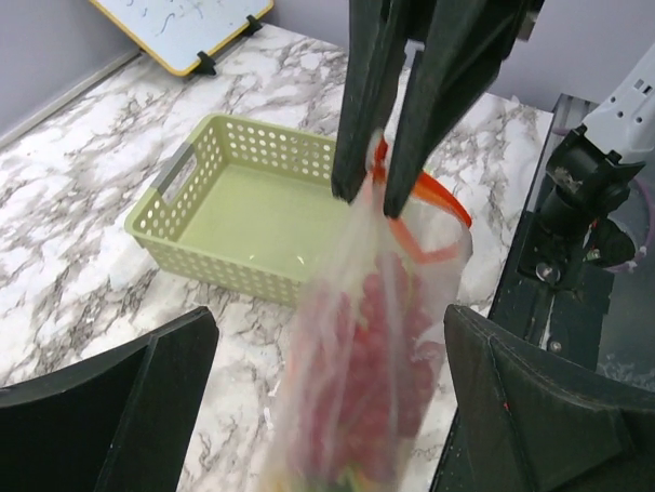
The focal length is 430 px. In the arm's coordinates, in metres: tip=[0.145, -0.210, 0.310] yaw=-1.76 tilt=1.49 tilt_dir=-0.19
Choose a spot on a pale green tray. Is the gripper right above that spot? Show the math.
Pale green tray: pixel (241, 213)
Spot straight below the gripper: (328, 469)
Offset right in the picture ≈ -0.119 m
Offset up in the picture ≈ 0.305 m
Picture right, in the arm's axes = (cos(yaw), sin(yaw)) = (cos(-1.76), sin(-1.76)) = (-0.188, -0.982)
Picture up, in the arm's axes = (-sin(yaw), cos(yaw)) = (0.982, -0.188)
Move = offset right * picture right + offset up * picture up = -0.119 * (-0.188, -0.982) + 0.305 * (0.982, -0.188) = (0.322, 0.060) m
Target = tip + move = (0.145, -0.210) + (0.322, 0.060) = (0.467, -0.150) m
Length of the move = sqrt(0.322^2 + 0.060^2) = 0.328 m
Lined up (within 0.02 m)? 0.328 >= 0.02, so no
